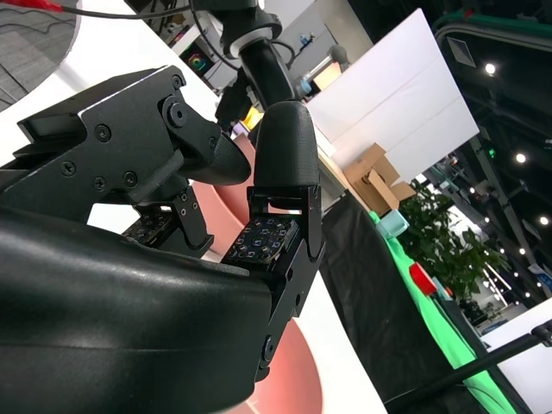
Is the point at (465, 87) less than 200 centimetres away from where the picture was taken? Nope
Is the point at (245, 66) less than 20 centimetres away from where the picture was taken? Nope
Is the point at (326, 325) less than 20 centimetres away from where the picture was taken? Nope
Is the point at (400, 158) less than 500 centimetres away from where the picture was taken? Yep
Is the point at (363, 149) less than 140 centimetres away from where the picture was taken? Nope
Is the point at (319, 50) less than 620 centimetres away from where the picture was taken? Yep
